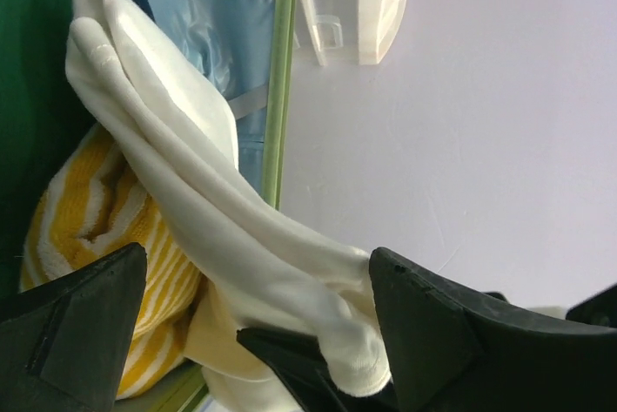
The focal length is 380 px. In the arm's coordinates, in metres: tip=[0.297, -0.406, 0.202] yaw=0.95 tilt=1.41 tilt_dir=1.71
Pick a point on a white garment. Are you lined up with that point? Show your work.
White garment: at (279, 269)
Where the gripper would land if lowered vertically: (256, 253)
Offset right in the image ≈ -0.009 m (as if seen from straight overhead; perspective puts the point's pixel right of the landing spot)
Offset up in the image ≈ -0.003 m
Image right, in the arm's axes = (cos(yaw), sin(yaw)) = (cos(0.95), sin(0.95)) = (0.582, 0.813)
Image up, in the arm's axes = (-sin(yaw), cos(yaw)) = (-0.813, 0.582)
Move = offset right × image right + offset up × image up = -0.009 × (0.582, 0.813) + (-0.003) × (-0.813, 0.582) = (-0.003, -0.009) m
New position = tip + move = (0.297, -0.406) + (-0.003, -0.009) = (0.294, -0.415) m
Distance to move = √((-0.003)² + (-0.009)²) = 0.009 m
Lined up (within 0.02 m)? 0.009 < 0.02, so yes
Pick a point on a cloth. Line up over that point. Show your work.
Cloth: at (97, 214)
Where the gripper would land if lowered vertically: (256, 253)
Offset right in the image ≈ -0.012 m
Offset up in the image ≈ 0.015 m
Image right, in the arm's axes = (cos(yaw), sin(yaw)) = (cos(0.95), sin(0.95)) = (0.582, 0.813)
Image up, in the arm's axes = (-sin(yaw), cos(yaw)) = (-0.813, 0.582)
Move = offset right × image right + offset up × image up = -0.012 × (0.582, 0.813) + 0.015 × (-0.813, 0.582) = (-0.019, -0.001) m
New position = tip + move = (0.297, -0.406) + (-0.019, -0.001) = (0.278, -0.407) m
Distance to move = √((-0.019)² + (-0.001)²) = 0.019 m
Lined up before moving (within 0.02 m)? 0.019 < 0.02, so yes
